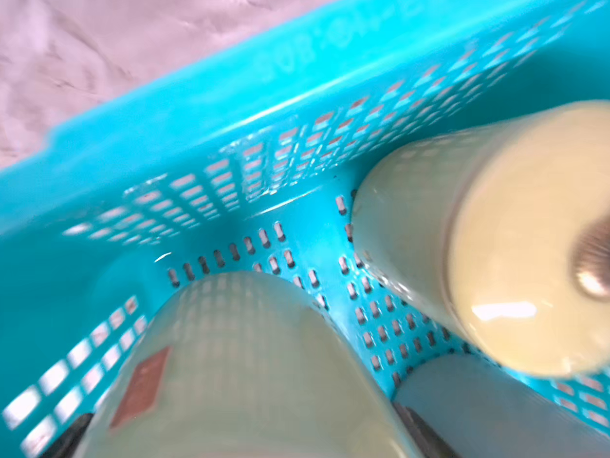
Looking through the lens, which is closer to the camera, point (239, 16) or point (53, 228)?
point (53, 228)

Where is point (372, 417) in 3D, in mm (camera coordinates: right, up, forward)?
(14, -40, 76)

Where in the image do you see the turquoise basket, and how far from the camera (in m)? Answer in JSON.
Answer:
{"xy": [139, 140], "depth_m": 0.064}

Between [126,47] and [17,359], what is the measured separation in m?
0.137

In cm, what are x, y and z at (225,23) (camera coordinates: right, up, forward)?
(-4.0, 9.4, 16.0)

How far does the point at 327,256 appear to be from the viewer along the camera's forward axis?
187 mm

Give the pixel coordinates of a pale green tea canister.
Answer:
(241, 383)

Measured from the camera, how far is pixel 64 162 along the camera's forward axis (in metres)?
0.061

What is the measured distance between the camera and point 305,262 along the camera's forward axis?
18.4 cm

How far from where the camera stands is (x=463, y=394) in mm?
179

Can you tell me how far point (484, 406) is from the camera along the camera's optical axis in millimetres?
168

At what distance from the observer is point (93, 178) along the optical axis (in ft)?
0.207

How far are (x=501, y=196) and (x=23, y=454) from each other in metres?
0.155

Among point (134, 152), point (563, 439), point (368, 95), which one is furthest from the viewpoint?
point (563, 439)

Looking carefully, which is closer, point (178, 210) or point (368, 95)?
point (368, 95)

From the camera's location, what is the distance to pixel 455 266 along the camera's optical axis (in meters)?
0.104

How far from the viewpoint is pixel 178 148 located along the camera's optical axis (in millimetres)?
67
